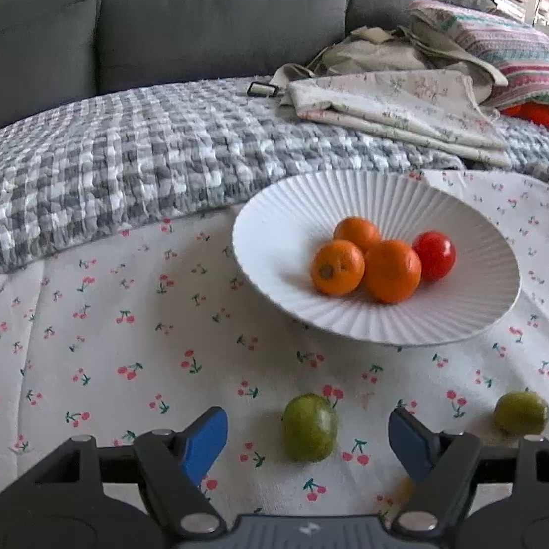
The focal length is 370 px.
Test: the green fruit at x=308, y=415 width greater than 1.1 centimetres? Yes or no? Yes.
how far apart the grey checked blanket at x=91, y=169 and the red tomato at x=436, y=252 32.2 centimetres.
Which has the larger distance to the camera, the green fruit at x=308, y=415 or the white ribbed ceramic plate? The white ribbed ceramic plate.
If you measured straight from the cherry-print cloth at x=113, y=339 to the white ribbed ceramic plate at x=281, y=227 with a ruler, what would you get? 15.0 centimetres.
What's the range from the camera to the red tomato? 24.7 centimetres.
